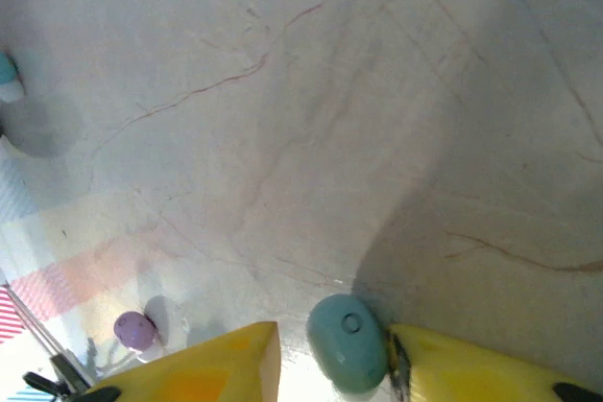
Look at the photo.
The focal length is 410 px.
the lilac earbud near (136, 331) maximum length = 0.8 inches
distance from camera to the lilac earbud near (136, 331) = 7.6 inches
